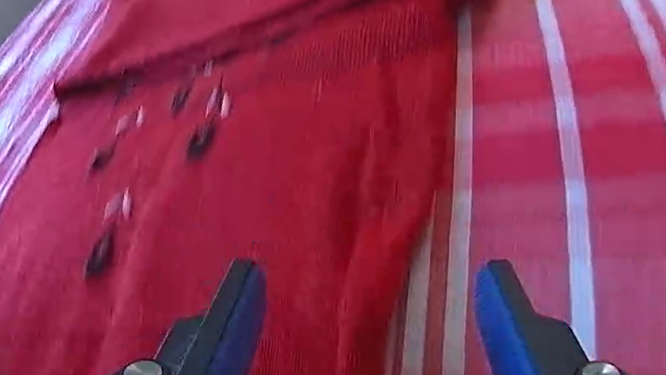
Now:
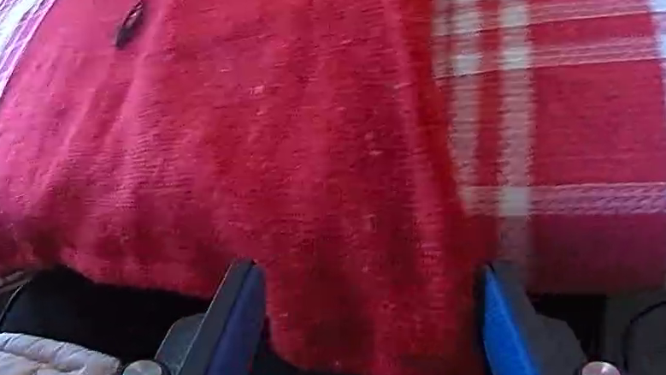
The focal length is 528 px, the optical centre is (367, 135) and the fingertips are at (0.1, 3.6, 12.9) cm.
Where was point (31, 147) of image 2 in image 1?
[10, 353]
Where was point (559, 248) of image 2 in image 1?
out of view
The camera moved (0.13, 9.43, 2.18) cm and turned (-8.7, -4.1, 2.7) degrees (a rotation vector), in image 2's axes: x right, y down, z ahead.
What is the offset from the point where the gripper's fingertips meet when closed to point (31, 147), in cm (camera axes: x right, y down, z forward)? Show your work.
Same point in image 1: (10, 353)
Lens distortion: too large to triangulate
Depth ≈ 25.2 cm
Right of the camera ≈ -18.8 cm
Down from the camera ≈ 0.7 cm
Offset = (right, down, depth) - fingertips = (-18.8, 0.7, 25.2) - (0.1, 3.6, 12.9) = (-18.9, -2.9, 12.3) cm
Between the fingers? no
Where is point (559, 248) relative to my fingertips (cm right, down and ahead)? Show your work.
Same point in image 1: out of view, so can't triangulate
Depth ≈ 11.5 cm
Right of the camera ≈ 4.5 cm
Down from the camera ≈ 2.6 cm
Offset = (right, down, depth) - fingertips = (4.5, 2.6, 11.5) - (0.1, 3.6, 12.9) = (4.4, -1.0, -1.4) cm
Between the fingers? maybe
